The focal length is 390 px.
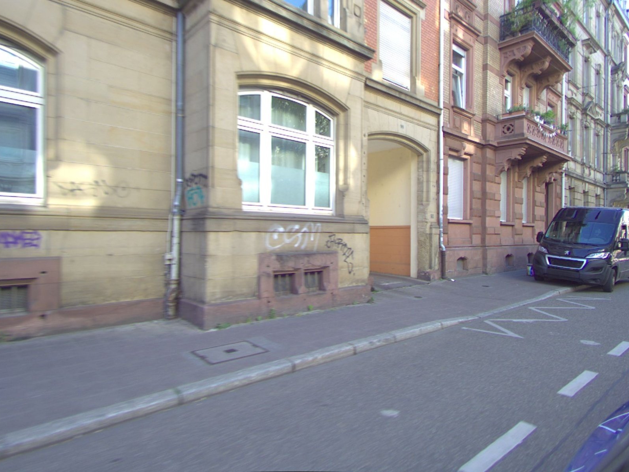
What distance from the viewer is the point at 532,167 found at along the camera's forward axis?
16.1 metres

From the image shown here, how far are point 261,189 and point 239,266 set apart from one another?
1446 millimetres

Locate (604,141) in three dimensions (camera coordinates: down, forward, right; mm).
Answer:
(-5831, 25620, 18425)

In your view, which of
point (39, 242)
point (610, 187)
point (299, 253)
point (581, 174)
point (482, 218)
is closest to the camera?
point (39, 242)

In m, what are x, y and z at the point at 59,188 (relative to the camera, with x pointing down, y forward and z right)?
(-0.64, 5.34, -3.60)

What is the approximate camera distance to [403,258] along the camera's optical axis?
1288 cm

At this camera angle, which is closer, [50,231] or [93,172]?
[50,231]

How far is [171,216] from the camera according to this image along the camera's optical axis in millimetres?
6334

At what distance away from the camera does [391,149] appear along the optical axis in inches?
519

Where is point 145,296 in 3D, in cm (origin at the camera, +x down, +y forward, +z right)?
(92, 610, -268)

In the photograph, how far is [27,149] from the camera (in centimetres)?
536

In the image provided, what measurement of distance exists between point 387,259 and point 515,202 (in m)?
6.52

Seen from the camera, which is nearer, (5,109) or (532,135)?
(5,109)

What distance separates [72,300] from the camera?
17.7 feet

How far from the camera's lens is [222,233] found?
592 centimetres

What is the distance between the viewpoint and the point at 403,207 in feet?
42.3

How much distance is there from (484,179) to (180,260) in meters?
11.7

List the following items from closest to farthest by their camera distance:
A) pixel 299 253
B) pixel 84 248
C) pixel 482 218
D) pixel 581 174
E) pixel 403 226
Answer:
pixel 84 248
pixel 299 253
pixel 403 226
pixel 482 218
pixel 581 174

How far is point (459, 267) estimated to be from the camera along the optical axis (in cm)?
1340

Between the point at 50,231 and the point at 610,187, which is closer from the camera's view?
the point at 50,231

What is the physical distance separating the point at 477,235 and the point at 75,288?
12627 mm

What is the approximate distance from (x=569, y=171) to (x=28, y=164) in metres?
23.2

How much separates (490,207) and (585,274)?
3.70 meters
